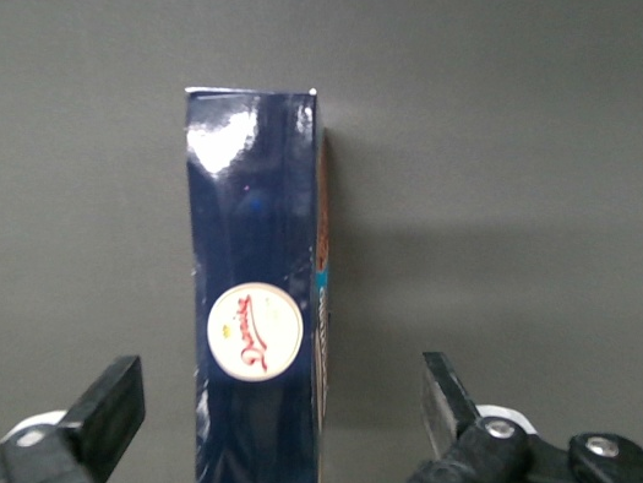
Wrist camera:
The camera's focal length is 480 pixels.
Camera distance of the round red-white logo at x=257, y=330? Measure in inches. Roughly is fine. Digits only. 6
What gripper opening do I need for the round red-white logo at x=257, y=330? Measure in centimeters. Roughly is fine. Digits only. 3
